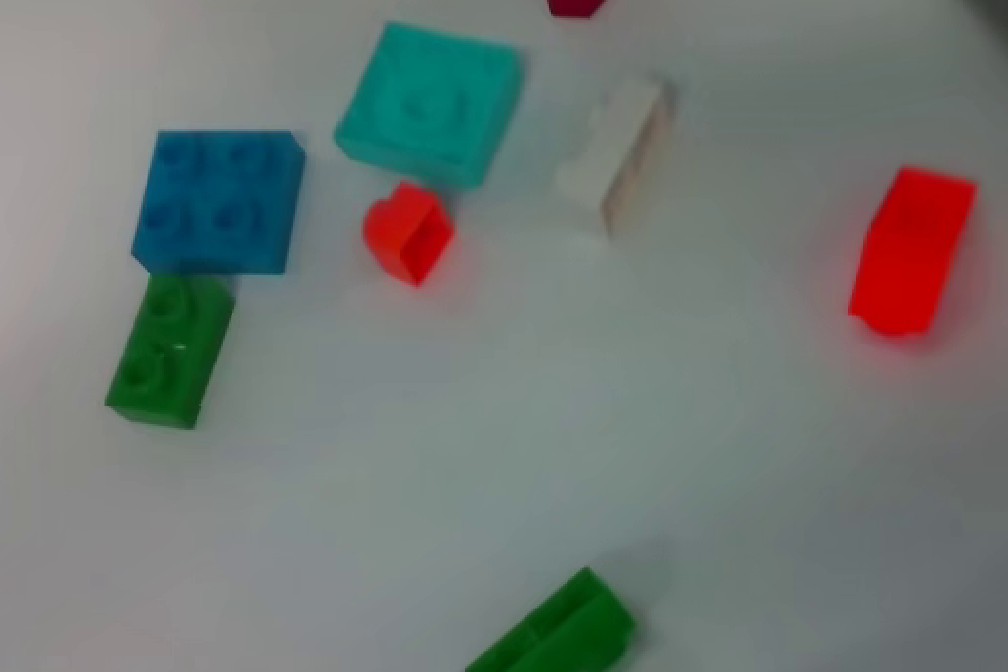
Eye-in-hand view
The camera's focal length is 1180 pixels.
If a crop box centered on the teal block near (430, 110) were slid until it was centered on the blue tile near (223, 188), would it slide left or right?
left
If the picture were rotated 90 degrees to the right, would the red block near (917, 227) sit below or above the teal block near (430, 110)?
below
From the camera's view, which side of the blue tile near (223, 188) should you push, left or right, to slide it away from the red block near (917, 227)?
right
